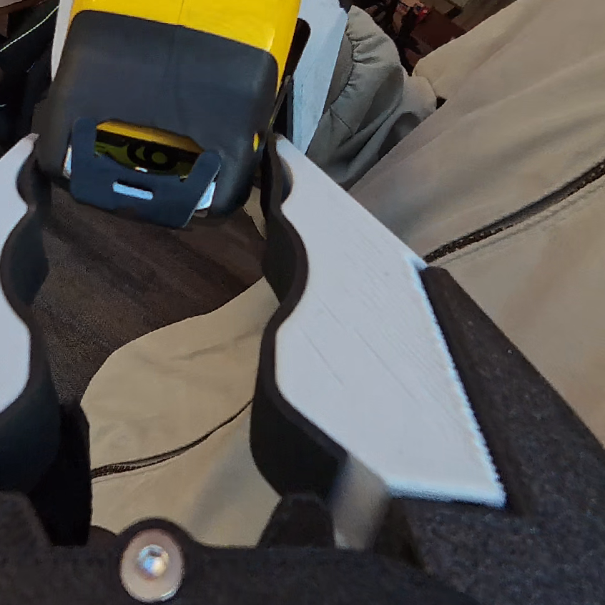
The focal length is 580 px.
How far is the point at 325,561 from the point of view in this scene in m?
0.06

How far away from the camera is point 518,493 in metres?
0.07

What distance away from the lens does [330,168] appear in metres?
0.38

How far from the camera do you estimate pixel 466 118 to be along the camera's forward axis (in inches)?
11.55

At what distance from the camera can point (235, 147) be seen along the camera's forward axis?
11.0cm

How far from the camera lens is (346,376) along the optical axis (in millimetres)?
80

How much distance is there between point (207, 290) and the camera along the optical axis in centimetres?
226.5

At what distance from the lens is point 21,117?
1401 millimetres

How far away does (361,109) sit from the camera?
36.5cm
